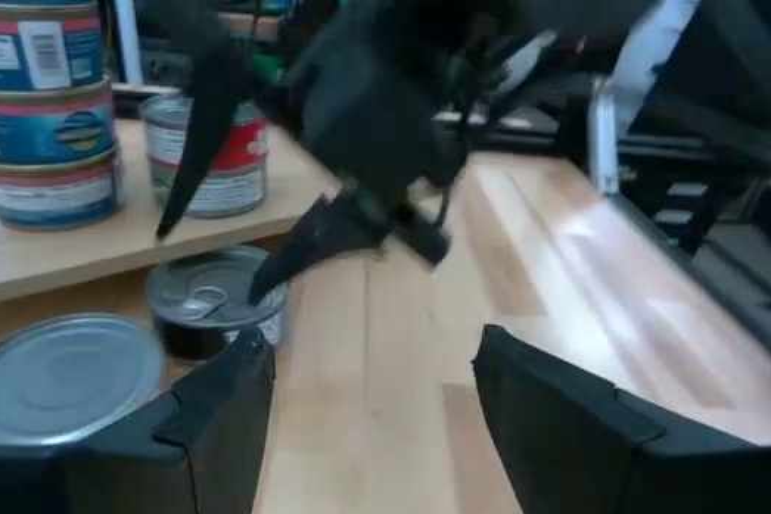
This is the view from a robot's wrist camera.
Horizontal side of the fingertips where the blue-labelled tin at <31, 127> appears: left
Toward the top tin at <67, 374>, the blue-labelled tin at <31, 127> must move in the image in this vertical direction: down.
With respect to the top tin at <67, 374>, the fingertips show up on the right side of the frame.
